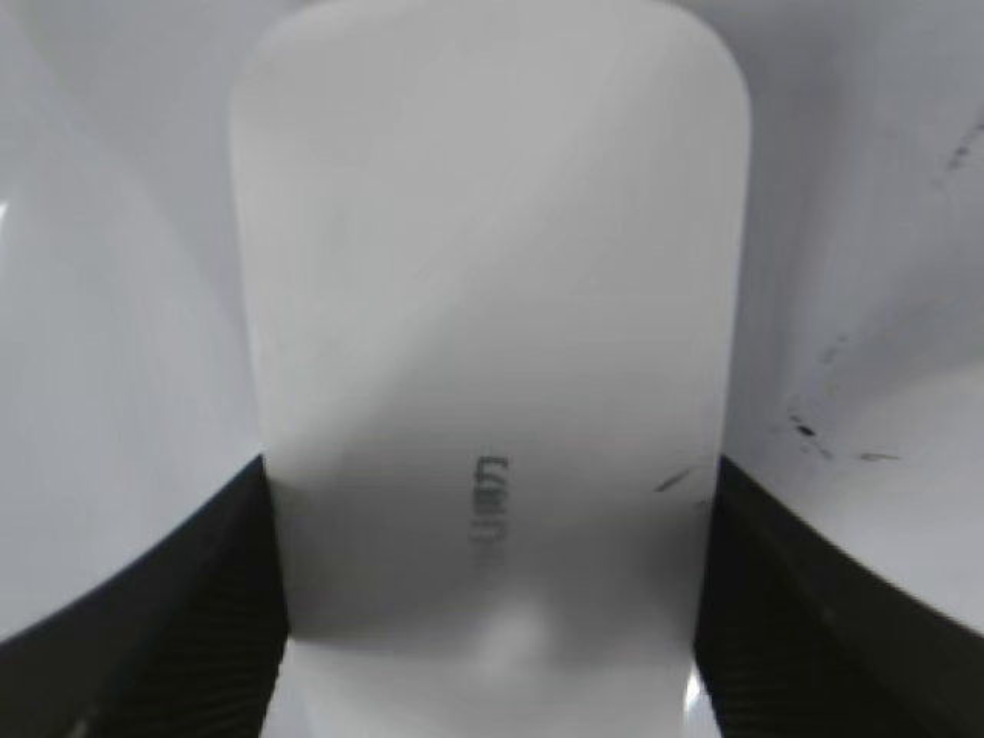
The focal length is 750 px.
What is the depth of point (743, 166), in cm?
8.8
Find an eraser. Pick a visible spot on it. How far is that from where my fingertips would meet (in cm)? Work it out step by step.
Where the fingertips would meet: pixel (488, 499), depth ~ 12.1 cm
Eraser: pixel (492, 308), depth ~ 9.2 cm
Ahead = object depth - fingertip depth = 9.2 - 12.1 = -2.9 cm
Right of the fingertips ~ 0.1 cm
Down from the fingertips ~ -2.9 cm
Straight-line distance = sqrt(ahead**2 + right**2 + down**2) = sqrt((-2.9)**2 + 0.1**2 + (-2.9)**2) = 4.1 cm
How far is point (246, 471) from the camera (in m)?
0.108
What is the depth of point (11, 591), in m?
0.165
